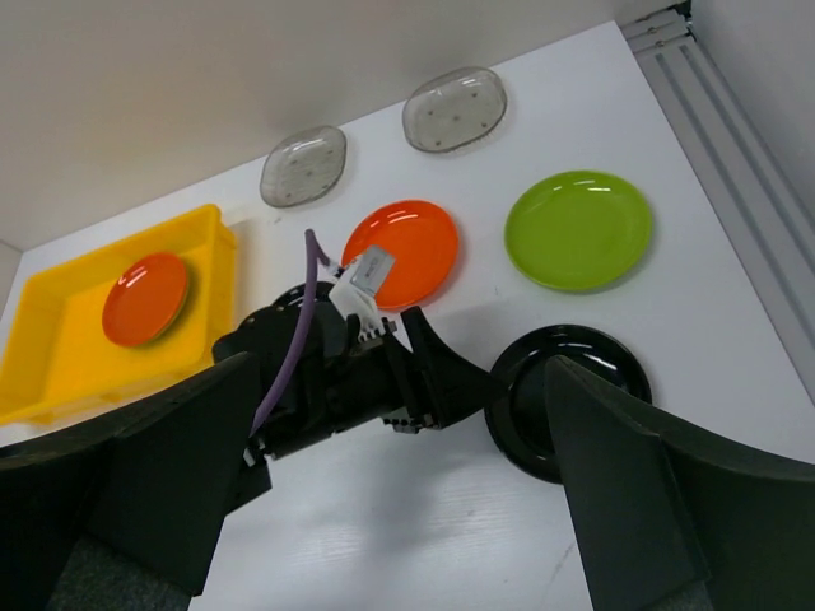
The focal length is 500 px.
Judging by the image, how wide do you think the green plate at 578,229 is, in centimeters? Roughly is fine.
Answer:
15 cm
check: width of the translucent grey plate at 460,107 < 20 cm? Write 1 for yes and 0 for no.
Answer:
1
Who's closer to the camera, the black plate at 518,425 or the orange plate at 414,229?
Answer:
the black plate
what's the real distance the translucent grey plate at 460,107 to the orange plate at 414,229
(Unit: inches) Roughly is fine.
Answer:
8 in
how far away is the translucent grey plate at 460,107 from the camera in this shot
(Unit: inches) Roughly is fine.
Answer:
27 in
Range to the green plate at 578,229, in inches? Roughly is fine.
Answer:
21 in
